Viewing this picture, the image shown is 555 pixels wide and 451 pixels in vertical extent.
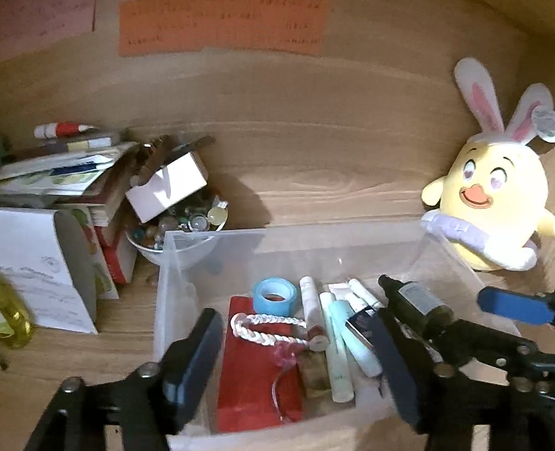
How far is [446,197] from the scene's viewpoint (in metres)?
0.328

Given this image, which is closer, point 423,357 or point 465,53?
point 423,357

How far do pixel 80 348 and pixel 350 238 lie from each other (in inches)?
10.76

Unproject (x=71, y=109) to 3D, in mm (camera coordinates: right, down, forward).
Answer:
(-226, -128, 234)

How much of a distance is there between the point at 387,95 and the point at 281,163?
0.152m

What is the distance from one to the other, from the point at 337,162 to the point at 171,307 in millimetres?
254

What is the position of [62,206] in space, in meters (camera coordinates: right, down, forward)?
(-0.175, -0.018, 0.183)

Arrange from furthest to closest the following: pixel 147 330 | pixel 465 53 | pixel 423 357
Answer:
pixel 465 53 > pixel 147 330 > pixel 423 357

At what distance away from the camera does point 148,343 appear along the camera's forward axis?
8.56 inches

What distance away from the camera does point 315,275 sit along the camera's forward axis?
0.277 m

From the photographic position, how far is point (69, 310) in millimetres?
196

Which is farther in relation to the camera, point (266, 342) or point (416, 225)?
point (416, 225)

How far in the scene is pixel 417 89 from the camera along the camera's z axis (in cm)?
29.3

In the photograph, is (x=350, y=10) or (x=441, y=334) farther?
(x=350, y=10)

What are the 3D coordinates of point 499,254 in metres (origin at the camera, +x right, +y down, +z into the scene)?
(0.239, 0.028, 0.240)

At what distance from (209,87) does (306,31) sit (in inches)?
4.46

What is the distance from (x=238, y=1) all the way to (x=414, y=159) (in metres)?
0.295

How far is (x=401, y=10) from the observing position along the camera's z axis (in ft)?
0.756

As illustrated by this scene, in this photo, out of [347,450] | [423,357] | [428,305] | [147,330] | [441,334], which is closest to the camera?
[423,357]

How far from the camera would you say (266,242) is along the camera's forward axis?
0.238 metres

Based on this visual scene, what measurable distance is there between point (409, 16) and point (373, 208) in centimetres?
26.6

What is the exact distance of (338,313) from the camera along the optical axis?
217mm

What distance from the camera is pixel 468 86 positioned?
272 mm
